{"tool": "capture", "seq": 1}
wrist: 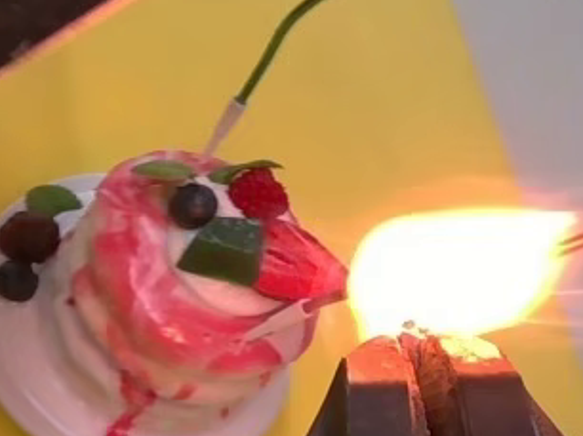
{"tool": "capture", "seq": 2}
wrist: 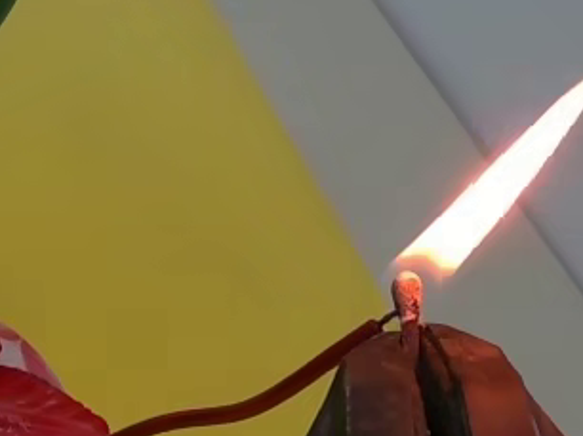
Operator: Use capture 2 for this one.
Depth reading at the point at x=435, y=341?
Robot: 8.8 cm.
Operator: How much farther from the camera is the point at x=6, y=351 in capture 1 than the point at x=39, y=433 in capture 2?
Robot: 8.4 cm.
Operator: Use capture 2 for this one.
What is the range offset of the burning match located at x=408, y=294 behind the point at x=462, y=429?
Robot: 3.9 cm.
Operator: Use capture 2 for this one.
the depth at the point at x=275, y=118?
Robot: 52.5 cm.
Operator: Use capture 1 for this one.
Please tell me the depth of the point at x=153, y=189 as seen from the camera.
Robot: 23.7 cm.
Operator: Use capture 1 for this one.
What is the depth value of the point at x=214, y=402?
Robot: 24.6 cm.
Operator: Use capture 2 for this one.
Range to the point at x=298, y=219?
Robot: 45.5 cm.
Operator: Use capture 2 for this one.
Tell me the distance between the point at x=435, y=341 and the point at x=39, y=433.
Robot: 11.9 cm.
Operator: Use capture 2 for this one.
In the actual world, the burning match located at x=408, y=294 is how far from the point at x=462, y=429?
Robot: 4.0 cm.
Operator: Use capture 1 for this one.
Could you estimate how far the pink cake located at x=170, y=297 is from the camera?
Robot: 22.3 cm.
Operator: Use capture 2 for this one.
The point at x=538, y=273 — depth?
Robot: 60.7 cm.
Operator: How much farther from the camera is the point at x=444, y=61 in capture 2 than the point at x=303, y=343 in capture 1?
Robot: 52.1 cm.
